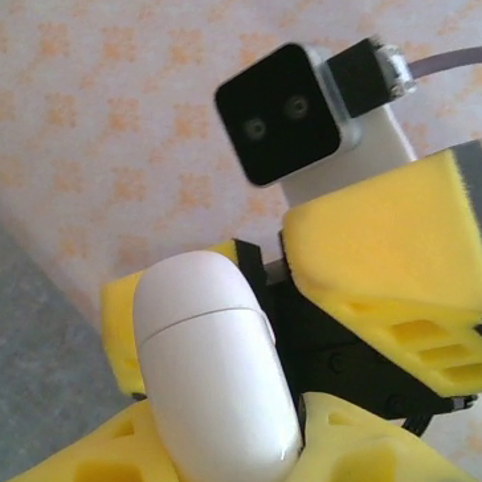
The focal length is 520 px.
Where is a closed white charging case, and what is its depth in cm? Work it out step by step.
Location: (215, 392)
Opposite edges: (154, 413), (284, 375)
Apparent size = √((284 − 154)² + (413 − 375)²) = 135 px
Physical size ≈ 1.9 cm
Distance = focal length × physical size / apparent size = 520 × 1.9 / 135 = 7.3 cm
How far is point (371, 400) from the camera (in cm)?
16.0
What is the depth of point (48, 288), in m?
0.696
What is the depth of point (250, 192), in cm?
69.2
